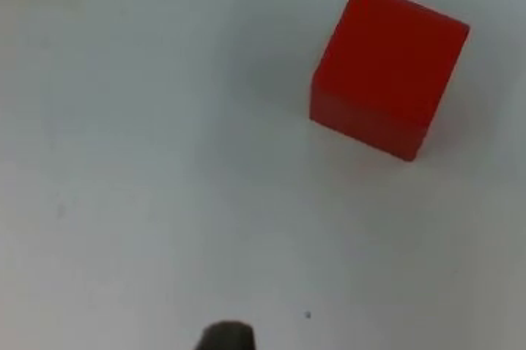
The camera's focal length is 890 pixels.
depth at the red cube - 341 mm
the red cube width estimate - 48 mm
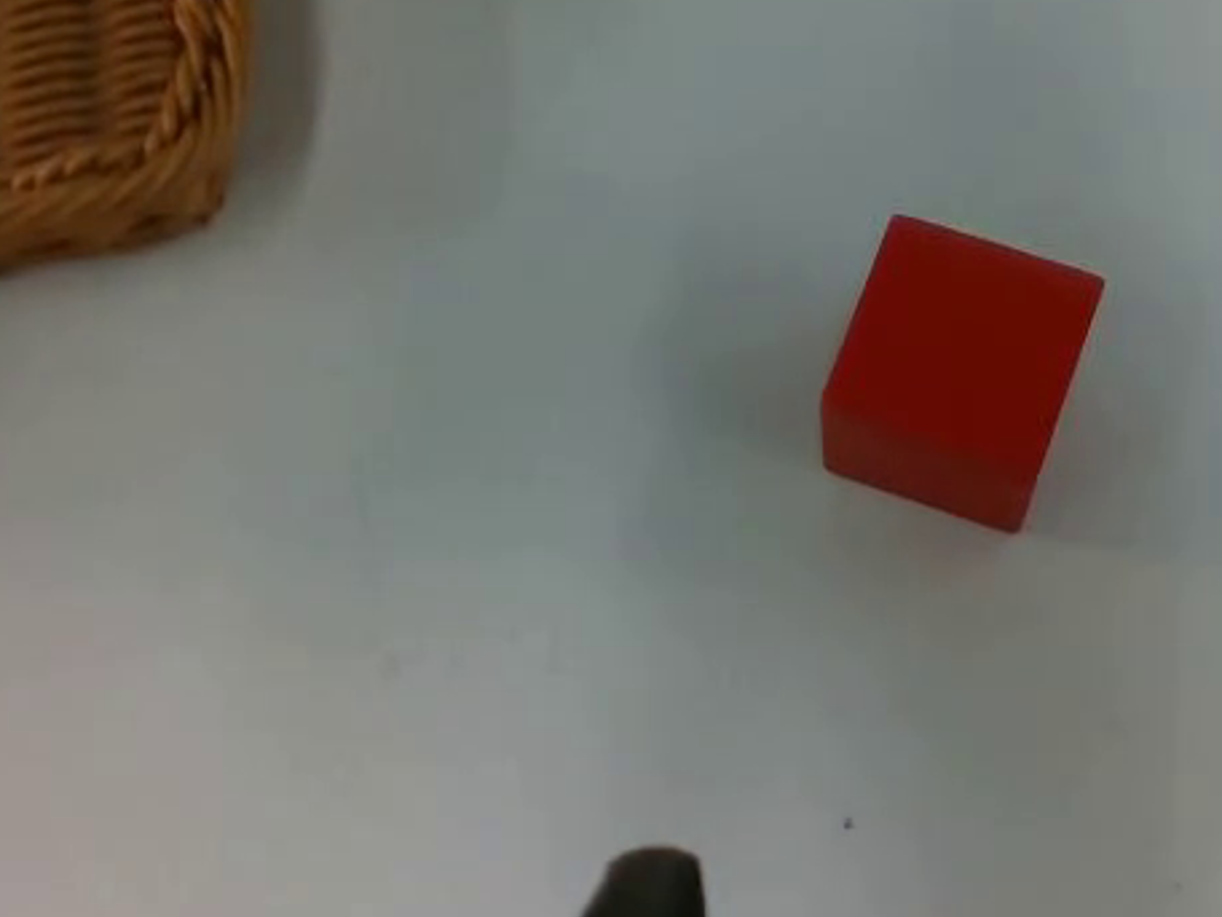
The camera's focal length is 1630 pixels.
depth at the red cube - 344 mm
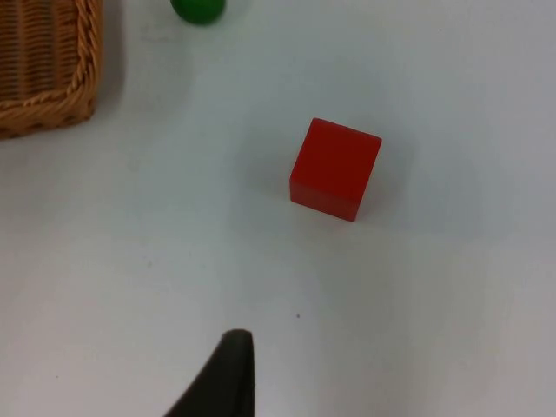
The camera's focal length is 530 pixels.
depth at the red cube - 341 mm
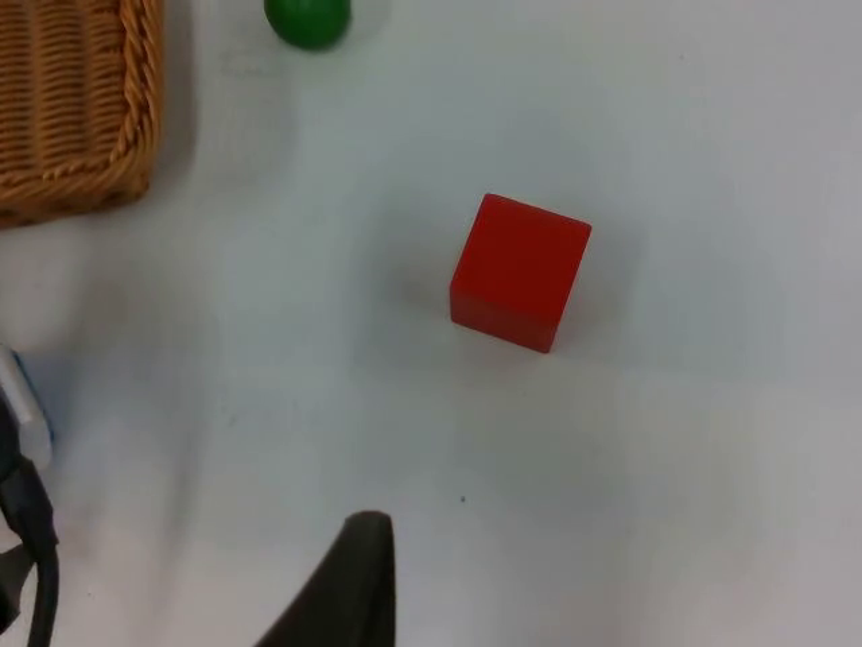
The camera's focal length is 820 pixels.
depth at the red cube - 344 mm
